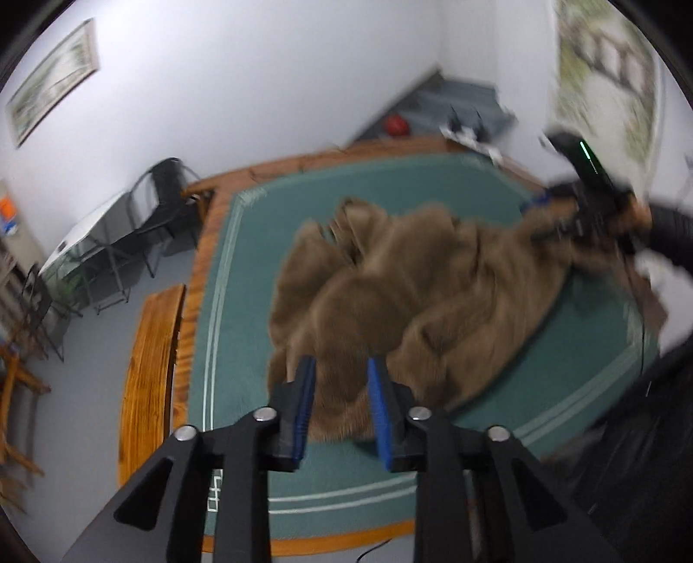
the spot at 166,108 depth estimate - 1320 mm
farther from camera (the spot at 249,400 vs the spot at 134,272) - The spot at 134,272
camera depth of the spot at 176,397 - 304 mm
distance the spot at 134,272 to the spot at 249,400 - 2322 mm
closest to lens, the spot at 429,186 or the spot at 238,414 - The spot at 238,414
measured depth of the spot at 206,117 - 1505 mm
